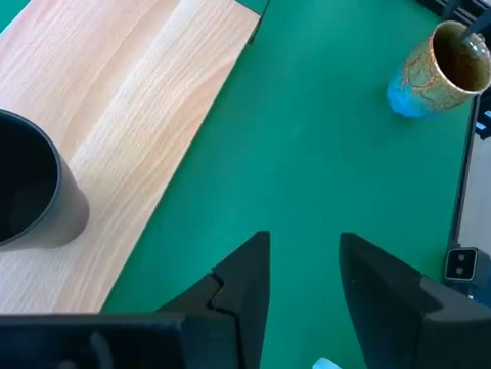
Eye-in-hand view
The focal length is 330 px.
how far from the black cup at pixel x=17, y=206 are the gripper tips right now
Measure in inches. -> ~11.2in
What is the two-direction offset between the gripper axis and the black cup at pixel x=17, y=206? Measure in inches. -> 9.1in left and 2.1in down
